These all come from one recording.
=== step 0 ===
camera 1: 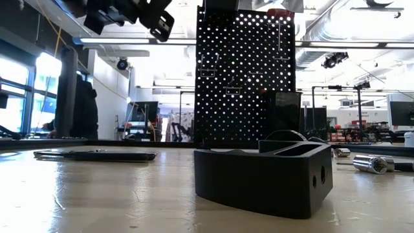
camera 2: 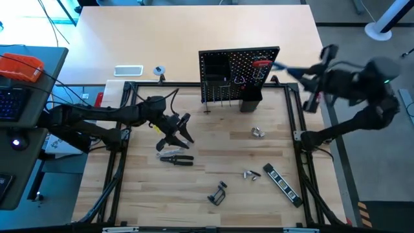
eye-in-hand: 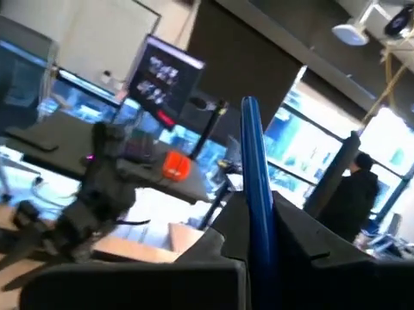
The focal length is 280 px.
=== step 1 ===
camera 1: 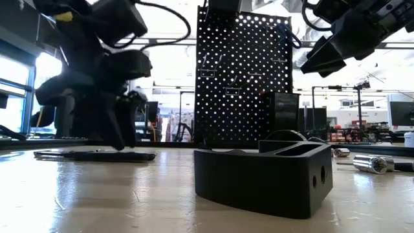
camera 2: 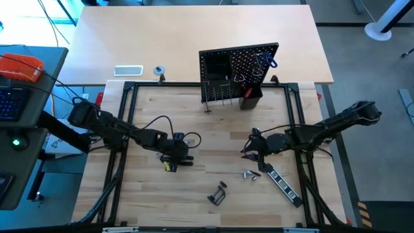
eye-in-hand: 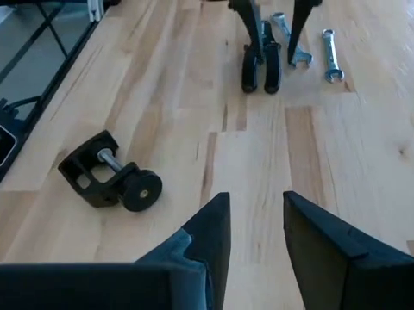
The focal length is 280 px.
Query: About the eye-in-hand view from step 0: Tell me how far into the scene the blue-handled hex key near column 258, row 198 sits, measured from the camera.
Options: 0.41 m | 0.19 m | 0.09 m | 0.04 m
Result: 0.09 m
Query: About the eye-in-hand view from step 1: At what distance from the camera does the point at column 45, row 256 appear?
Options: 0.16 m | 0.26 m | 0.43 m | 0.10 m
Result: 0.26 m
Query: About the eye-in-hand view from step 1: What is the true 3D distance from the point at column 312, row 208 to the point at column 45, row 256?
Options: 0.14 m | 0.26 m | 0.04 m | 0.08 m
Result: 0.26 m
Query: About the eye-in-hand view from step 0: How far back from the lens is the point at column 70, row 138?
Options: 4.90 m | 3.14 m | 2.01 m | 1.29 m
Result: 1.29 m
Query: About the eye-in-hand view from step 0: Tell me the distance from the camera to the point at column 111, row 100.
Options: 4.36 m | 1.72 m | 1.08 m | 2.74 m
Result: 2.74 m
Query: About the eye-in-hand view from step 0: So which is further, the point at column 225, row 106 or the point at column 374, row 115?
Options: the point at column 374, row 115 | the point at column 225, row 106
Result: the point at column 374, row 115
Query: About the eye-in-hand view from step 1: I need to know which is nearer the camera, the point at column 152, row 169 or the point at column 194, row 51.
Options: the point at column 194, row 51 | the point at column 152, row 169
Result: the point at column 152, row 169
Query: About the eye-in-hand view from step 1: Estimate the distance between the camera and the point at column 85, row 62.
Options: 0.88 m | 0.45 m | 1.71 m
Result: 0.45 m
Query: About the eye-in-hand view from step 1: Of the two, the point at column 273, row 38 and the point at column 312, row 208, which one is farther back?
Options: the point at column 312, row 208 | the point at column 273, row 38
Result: the point at column 273, row 38
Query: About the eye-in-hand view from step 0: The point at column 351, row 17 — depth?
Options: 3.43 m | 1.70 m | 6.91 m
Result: 3.43 m
